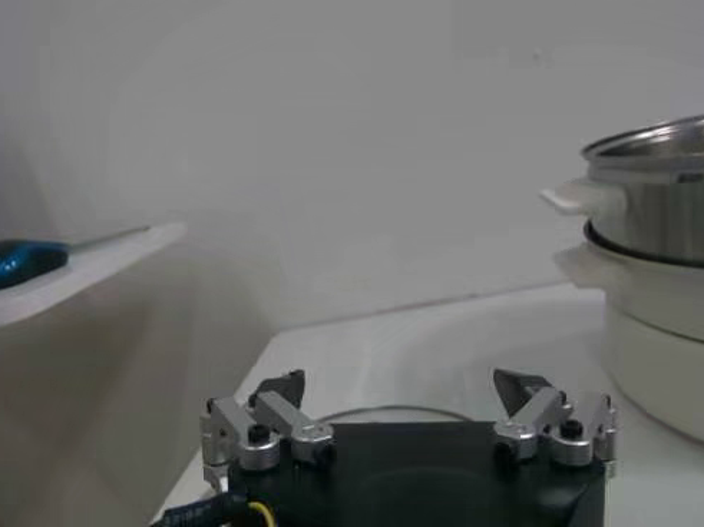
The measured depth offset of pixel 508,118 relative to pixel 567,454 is nineteen inches.
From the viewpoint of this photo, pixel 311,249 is twenty-nine inches away.
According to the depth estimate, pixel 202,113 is twenty-seven inches from the camera.
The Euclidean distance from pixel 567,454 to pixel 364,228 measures twenty-three inches.
